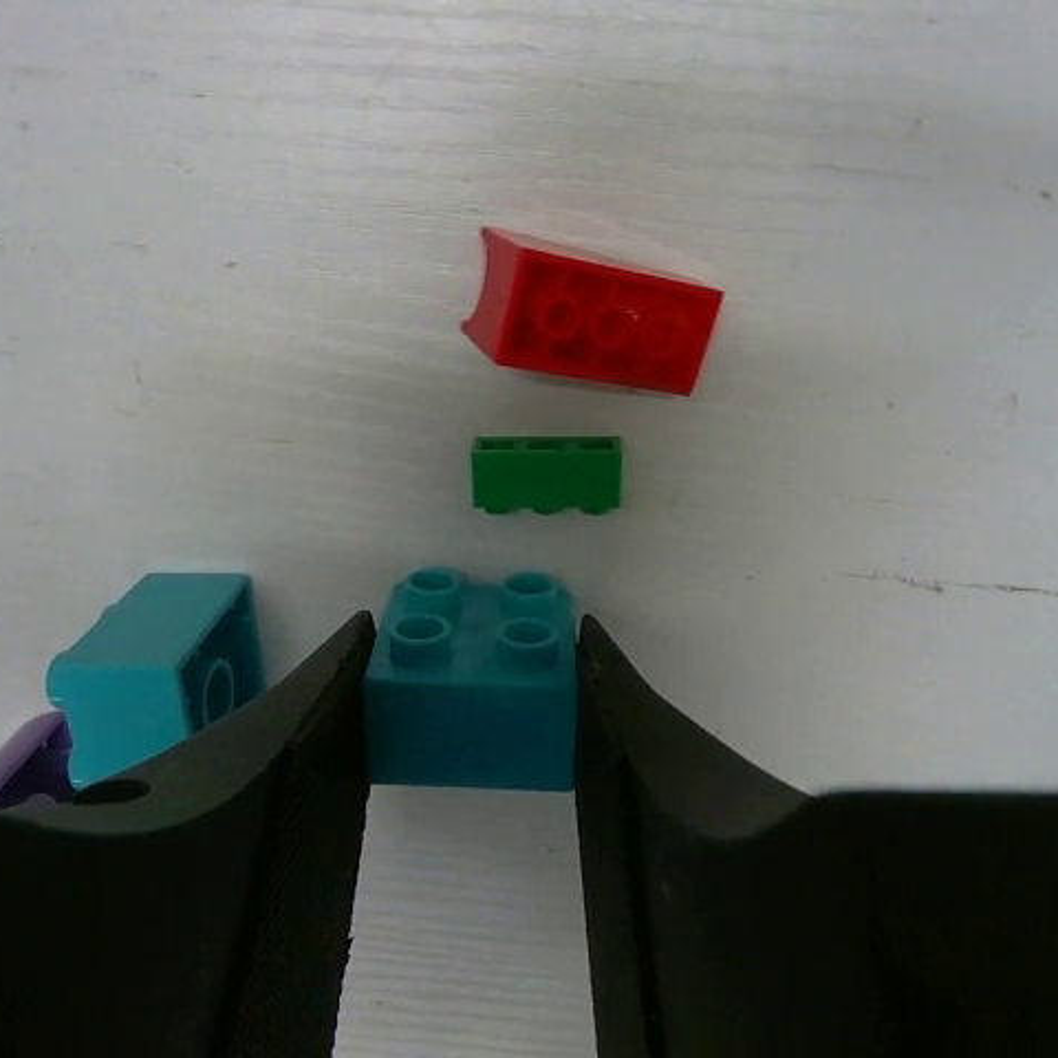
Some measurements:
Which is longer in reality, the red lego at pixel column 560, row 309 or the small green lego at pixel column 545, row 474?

The red lego.

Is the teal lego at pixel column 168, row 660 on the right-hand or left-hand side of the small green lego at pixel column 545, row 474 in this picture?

Left.

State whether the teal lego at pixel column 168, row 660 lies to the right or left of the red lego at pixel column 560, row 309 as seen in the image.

Left.

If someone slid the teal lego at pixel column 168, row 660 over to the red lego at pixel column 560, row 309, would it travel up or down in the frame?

Up.

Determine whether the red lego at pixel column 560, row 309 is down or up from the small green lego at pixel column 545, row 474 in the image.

Up.

